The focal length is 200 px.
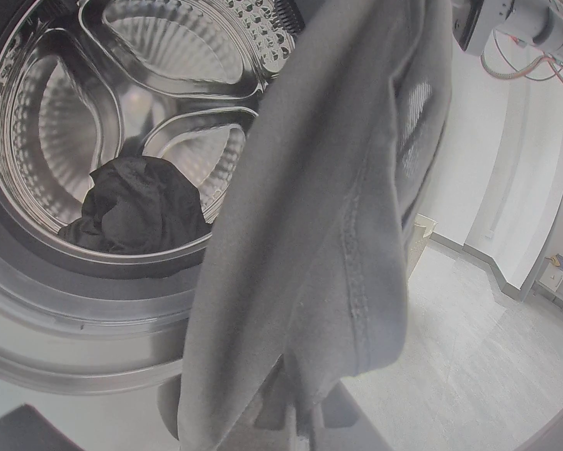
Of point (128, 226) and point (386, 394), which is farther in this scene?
point (386, 394)

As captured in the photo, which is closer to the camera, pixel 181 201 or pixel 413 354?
pixel 181 201

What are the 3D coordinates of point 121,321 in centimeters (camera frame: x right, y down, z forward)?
(-11.4, 6.3, 10.9)

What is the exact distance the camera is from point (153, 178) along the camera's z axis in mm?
229

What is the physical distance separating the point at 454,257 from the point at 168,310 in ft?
7.219

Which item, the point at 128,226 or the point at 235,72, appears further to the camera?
the point at 235,72

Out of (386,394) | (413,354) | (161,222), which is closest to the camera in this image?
(161,222)

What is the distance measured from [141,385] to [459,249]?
8.447 ft

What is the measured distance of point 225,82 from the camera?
0.364 meters

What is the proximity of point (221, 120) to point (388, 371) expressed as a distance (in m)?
0.725

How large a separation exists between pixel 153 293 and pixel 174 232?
117 millimetres

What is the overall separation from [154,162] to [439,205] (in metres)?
2.385

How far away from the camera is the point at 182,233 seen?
0.826 ft

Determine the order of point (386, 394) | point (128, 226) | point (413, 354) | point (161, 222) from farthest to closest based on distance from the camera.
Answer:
point (413, 354), point (386, 394), point (161, 222), point (128, 226)

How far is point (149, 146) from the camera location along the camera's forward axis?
0.977 feet

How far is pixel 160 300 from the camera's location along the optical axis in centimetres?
13.3

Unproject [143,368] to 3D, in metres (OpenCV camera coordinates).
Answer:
(-0.123, 0.119, 0.128)

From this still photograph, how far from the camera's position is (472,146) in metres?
1.425

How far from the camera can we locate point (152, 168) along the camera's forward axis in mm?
242

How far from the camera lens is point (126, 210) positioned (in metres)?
0.186

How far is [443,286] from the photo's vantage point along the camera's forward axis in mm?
908

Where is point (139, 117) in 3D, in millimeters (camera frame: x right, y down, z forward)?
(-231, -180, 271)

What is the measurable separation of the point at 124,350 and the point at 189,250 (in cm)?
11.1
